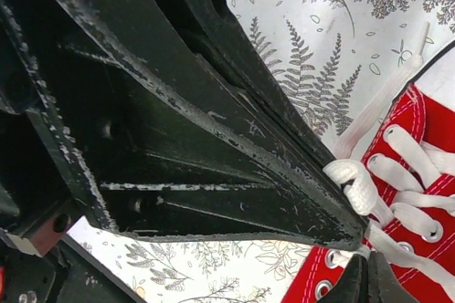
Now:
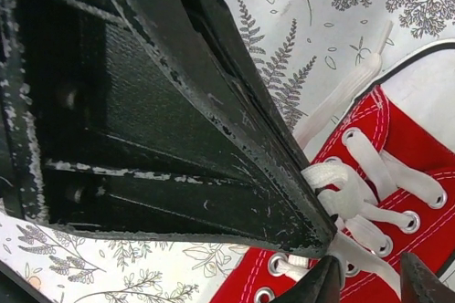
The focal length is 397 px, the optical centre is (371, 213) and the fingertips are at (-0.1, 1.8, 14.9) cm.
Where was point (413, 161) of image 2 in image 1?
[453, 147]
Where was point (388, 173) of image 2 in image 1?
[430, 161]
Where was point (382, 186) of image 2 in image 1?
[426, 174]
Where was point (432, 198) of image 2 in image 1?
out of view
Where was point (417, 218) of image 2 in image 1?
out of view
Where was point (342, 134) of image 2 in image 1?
[383, 132]
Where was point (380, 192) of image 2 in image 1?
[425, 179]
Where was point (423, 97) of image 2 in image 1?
out of view
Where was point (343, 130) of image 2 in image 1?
[384, 128]
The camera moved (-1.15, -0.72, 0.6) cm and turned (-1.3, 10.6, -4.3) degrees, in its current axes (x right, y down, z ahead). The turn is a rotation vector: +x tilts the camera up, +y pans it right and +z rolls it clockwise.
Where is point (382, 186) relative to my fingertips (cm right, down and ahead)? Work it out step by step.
In image 1: (426, 174)
Lens distortion: small
Corrected for the turn = (426, 174) rotated by (1.3, -10.6, 4.3) degrees = (355, 167)
Shift in x = 355 - 382 = -27 px
Pixels from centre = 355 - 371 = -16 px
Depth = (focal length · move right - pixels from centre · move ahead) / shift = (397 · (-1.15) - (-16) · 0.6) / (-27) = (-456.55 - (-9.6)) / (-27) = -446.95 / (-27) = 16.6 cm
Right of the camera = (x - centre x) · depth / focal length = (382 - 371) · 16.6 / 397 = 0.5 cm
Down from the camera = (y - centre y) · depth / focal length = (186 - 213) · 16.6 / 397 = -1.1 cm
From the fingertips = (right, down, depth) - fingertips = (0.5, -1.1, 16.6) - (-0.1, 1.8, 14.9) = (0.6, -2.9, 1.7) cm
Is that point where the fingertips would close? no
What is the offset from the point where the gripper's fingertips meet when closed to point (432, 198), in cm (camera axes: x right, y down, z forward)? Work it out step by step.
In image 1: out of view, so can't triangulate
Depth ≈ 17.0 cm
Right of the camera = (x - centre x) · depth / focal length = (432 - 371) · 17.0 / 397 = 2.6 cm
Down from the camera = (y - centre y) · depth / focal length = (198 - 213) · 17.0 / 397 = -0.6 cm
From the fingertips = (right, down, depth) - fingertips = (2.6, -0.6, 17.0) - (-0.1, 1.8, 14.9) = (2.7, -2.4, 2.1) cm
Is that point where the fingertips would close? no
